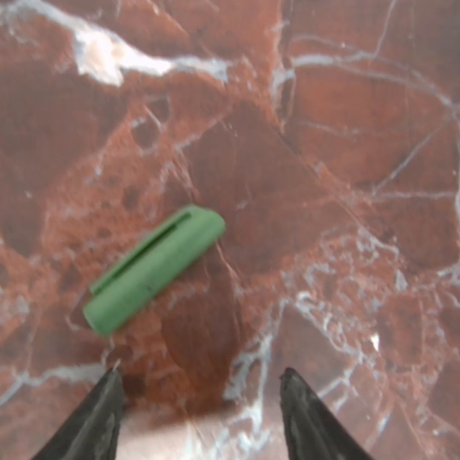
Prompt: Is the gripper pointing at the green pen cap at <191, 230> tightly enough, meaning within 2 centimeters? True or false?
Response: false

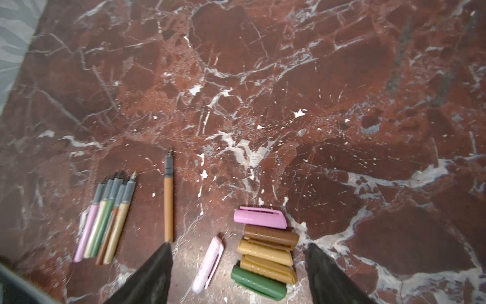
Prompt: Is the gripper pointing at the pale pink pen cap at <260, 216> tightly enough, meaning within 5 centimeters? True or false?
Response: false

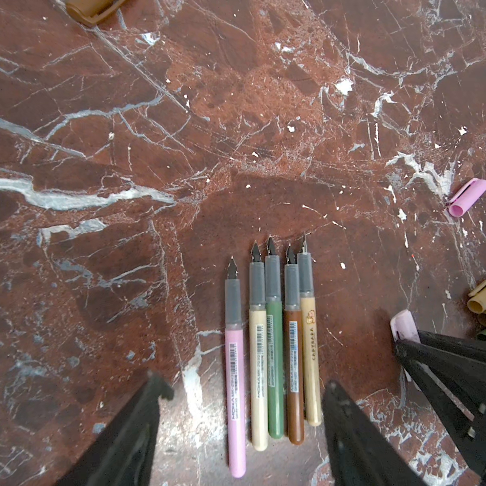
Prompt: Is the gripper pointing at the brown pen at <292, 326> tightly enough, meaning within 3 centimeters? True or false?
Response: false

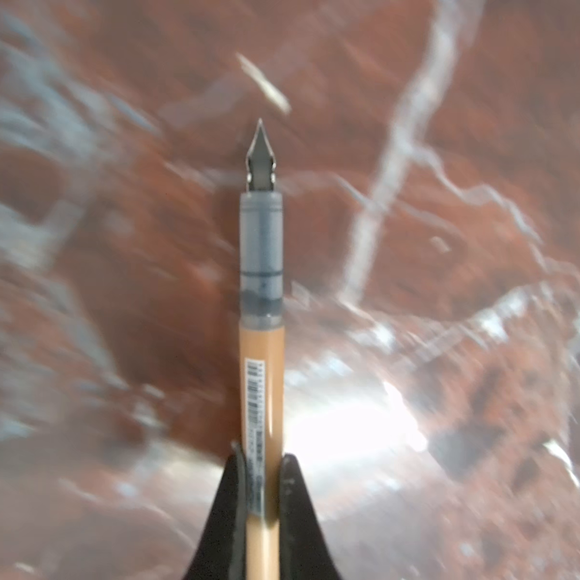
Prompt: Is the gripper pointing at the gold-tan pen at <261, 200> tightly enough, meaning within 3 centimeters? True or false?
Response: false

